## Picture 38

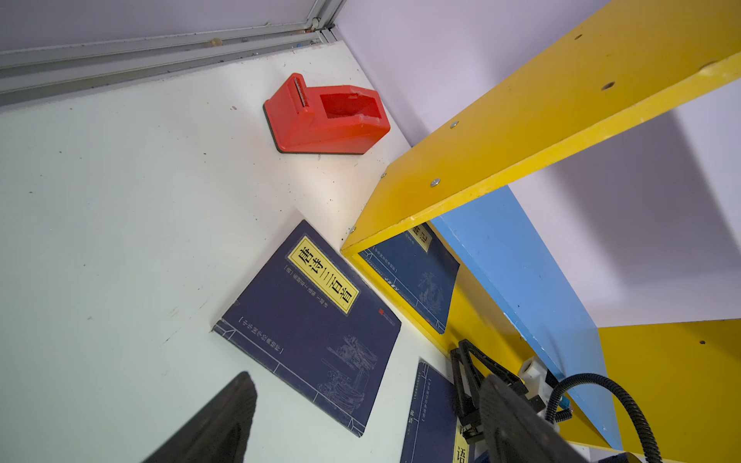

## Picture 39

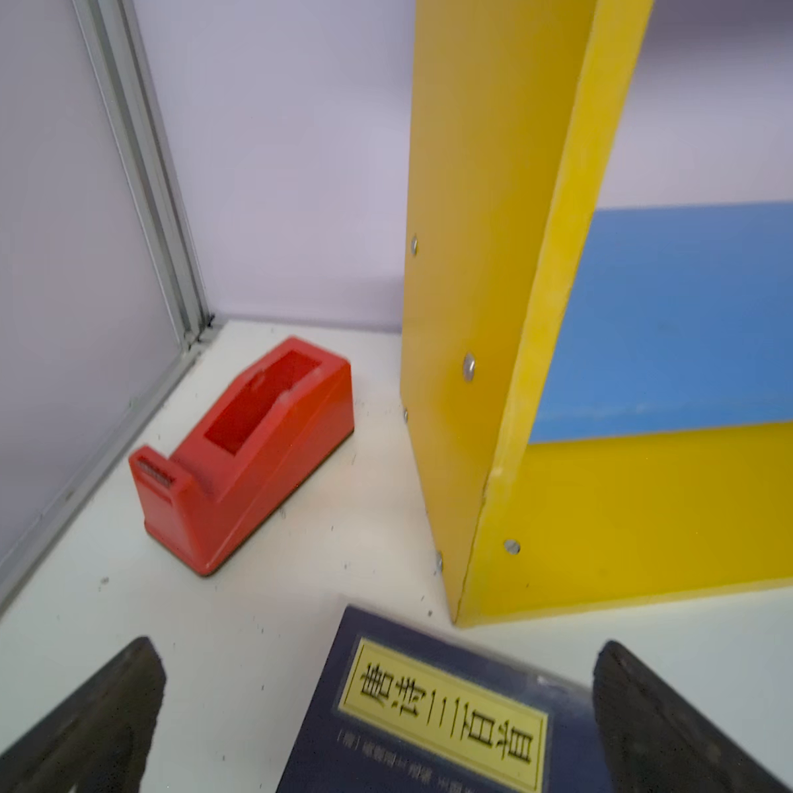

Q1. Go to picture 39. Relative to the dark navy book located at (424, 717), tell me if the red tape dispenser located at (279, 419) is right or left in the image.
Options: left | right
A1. left

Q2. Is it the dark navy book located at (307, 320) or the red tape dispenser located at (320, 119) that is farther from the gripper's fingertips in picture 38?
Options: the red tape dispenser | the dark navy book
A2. the red tape dispenser

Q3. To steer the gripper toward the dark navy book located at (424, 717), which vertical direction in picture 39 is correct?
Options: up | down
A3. down

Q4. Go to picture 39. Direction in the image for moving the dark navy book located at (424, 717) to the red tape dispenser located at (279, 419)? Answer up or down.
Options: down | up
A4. up

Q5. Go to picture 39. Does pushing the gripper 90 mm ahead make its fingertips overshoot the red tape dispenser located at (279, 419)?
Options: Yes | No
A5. No

